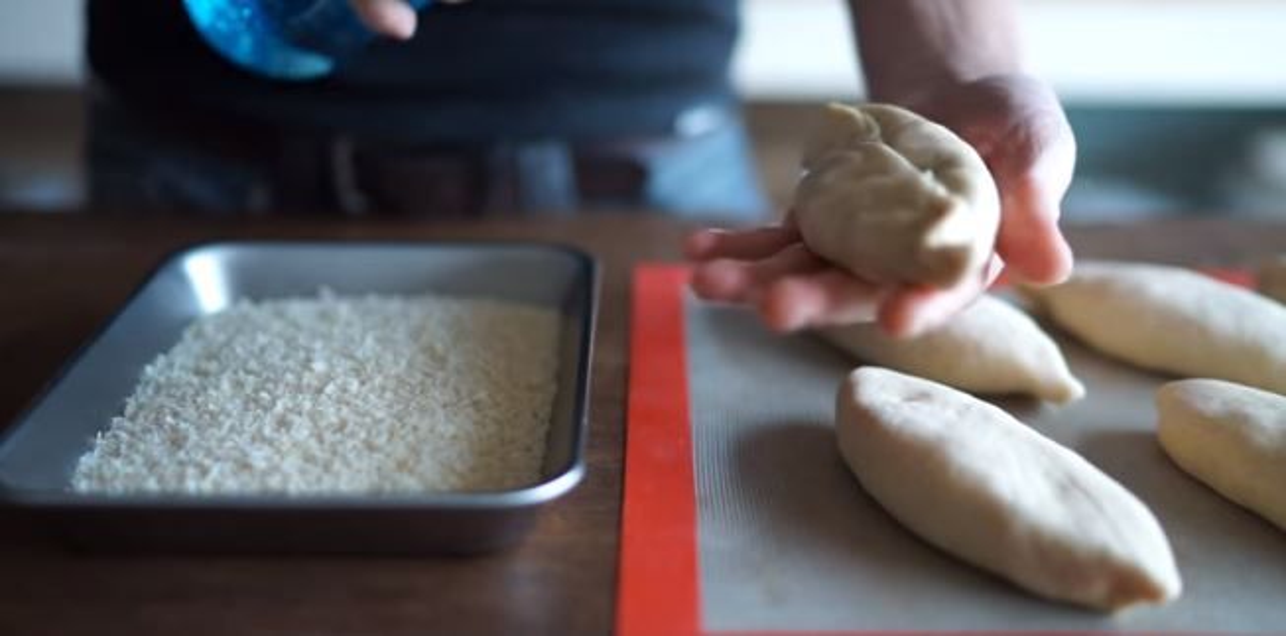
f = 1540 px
How long is it, the shaped dough roll near x=1001, y=493?
=> 0.12 m.
How far into the scene is the shaped dough roll near x=1001, y=493, counting from the camera?
=> 0.47 m.
